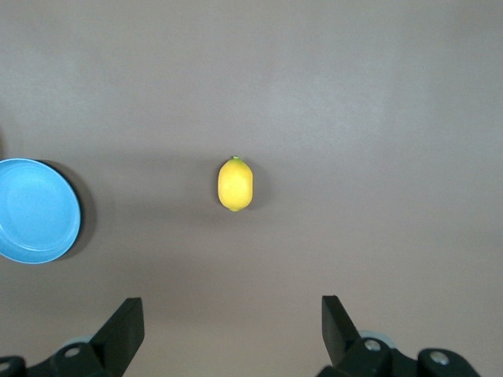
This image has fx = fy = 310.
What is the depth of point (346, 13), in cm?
49.5
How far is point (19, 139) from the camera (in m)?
0.55
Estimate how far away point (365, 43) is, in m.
0.50
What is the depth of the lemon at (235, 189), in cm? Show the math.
True size ~ 9.2 cm
Edge pixels: (235, 156), (235, 210)
Apparent size = 210 - 156 = 54 px
Depth = focal length * true size / apparent size = 310 * 9.2 / 54 = 52.8 cm
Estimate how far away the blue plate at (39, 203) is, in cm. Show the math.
True size ~ 18.9 cm
Edge pixels: (40, 162), (40, 262)
Apparent size = 262 - 162 = 100 px
Depth = focal length * true size / apparent size = 310 * 18.9 / 100 = 58.6 cm
